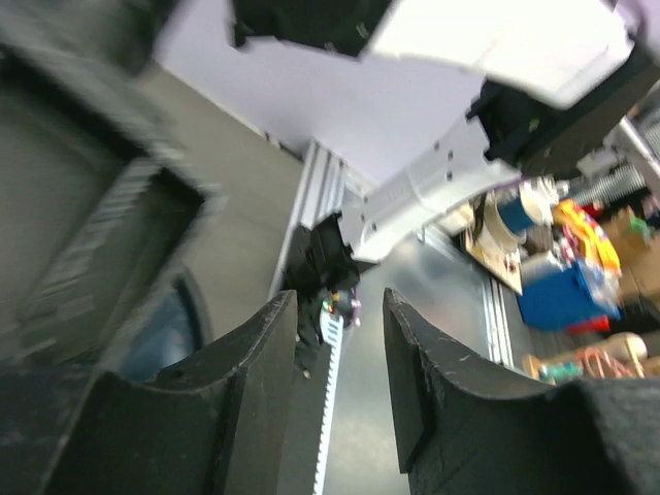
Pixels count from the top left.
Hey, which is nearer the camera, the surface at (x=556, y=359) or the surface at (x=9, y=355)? The surface at (x=9, y=355)
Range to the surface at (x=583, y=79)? 10.7 inches
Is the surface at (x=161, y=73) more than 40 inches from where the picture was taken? No
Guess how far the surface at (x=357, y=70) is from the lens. 26.2 inches
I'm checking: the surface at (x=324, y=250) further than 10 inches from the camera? Yes
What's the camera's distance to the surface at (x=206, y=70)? 25.6 inches
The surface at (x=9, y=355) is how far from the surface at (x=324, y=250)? 16.3 inches
